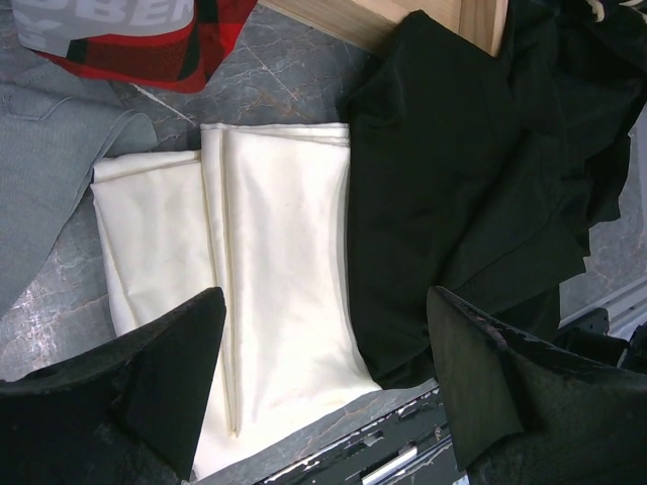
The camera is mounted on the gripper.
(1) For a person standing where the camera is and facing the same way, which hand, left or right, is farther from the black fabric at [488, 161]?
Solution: Left.
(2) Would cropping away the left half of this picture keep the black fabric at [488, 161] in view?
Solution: Yes.
